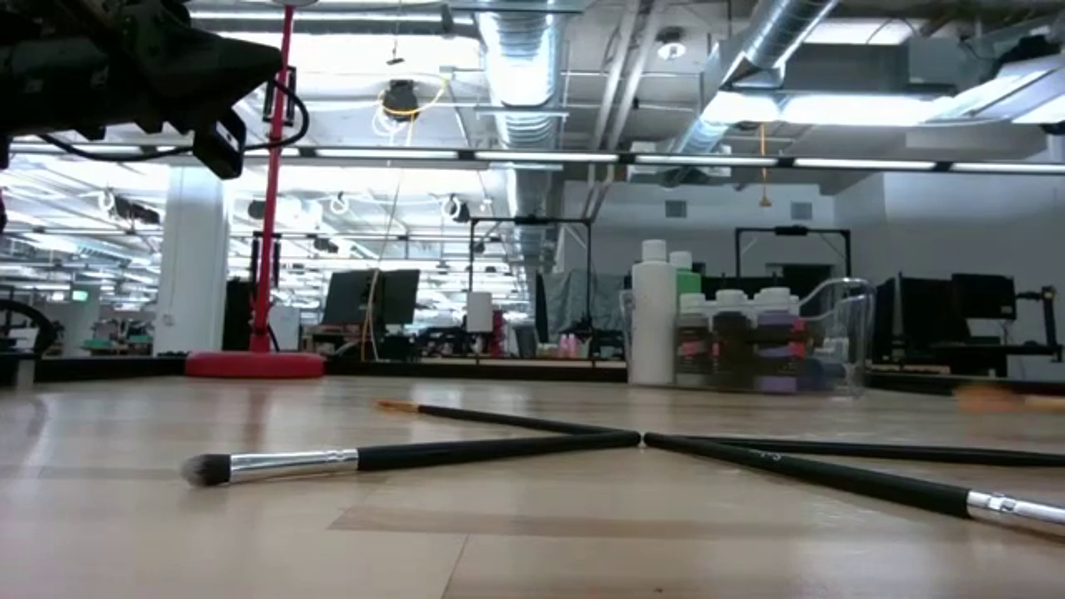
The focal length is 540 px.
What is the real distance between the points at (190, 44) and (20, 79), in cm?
10.2
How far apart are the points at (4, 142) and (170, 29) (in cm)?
15.2
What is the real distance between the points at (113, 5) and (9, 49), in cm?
6.8
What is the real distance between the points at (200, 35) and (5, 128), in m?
0.15
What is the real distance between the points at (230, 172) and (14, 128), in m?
0.13
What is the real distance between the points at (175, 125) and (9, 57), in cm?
9.2
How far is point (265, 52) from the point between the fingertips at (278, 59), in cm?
0.8
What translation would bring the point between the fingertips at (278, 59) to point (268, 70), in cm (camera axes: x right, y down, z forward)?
-0.6, 0.8, -0.1
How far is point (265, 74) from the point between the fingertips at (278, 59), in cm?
1.3
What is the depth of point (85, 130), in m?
0.37
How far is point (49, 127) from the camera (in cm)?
36.5
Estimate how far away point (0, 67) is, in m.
0.34
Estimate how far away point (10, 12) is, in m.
0.36
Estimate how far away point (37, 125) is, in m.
0.36
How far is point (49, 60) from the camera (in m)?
0.34
